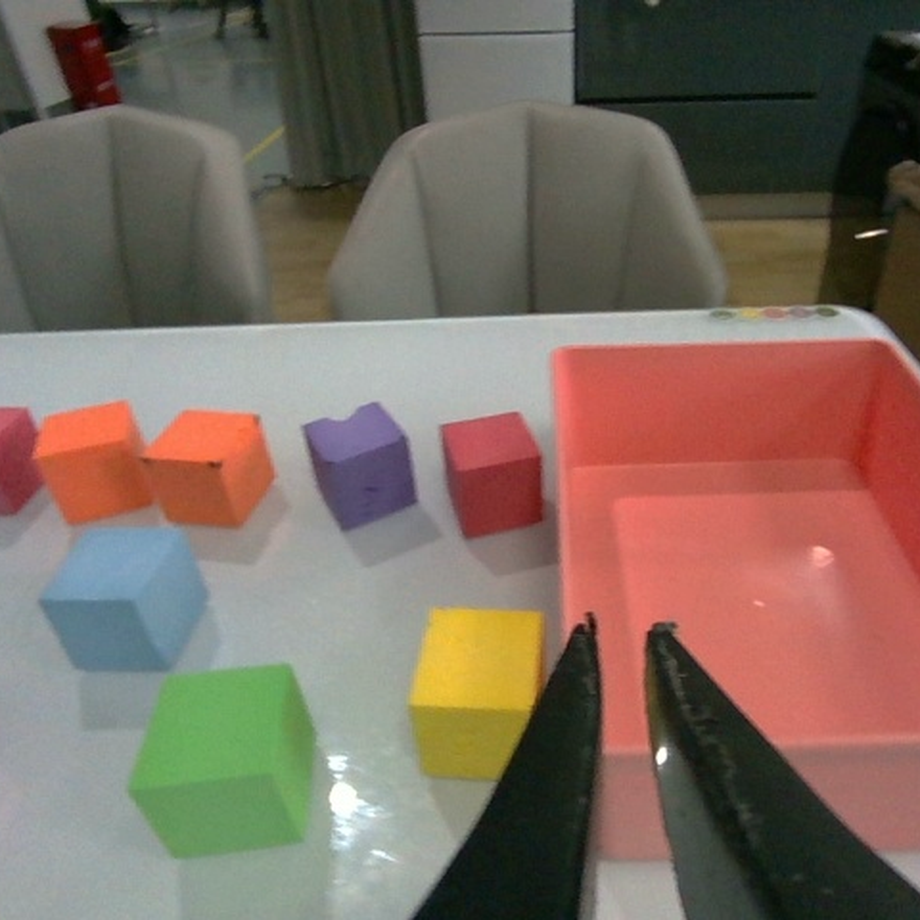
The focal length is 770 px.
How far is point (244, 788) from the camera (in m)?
0.34
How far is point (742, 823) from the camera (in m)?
0.07
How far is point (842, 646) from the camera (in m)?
0.46
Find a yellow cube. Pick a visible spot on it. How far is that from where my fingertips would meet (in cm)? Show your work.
Where the fingertips would meet: at (588, 640), depth: about 10.0 cm
Yellow cube: at (480, 687), depth: about 36.4 cm
Forward = object depth - fingertip depth = 36.4 - 10.0 = 26.4 cm
Right of the fingertips: about -3.1 cm
Down from the fingertips: about 8.2 cm
Straight-line distance = sqrt(forward^2 + right^2 + down^2) = sqrt(26.4^2 + (-3.1)^2 + 8.2^2) = 27.8 cm
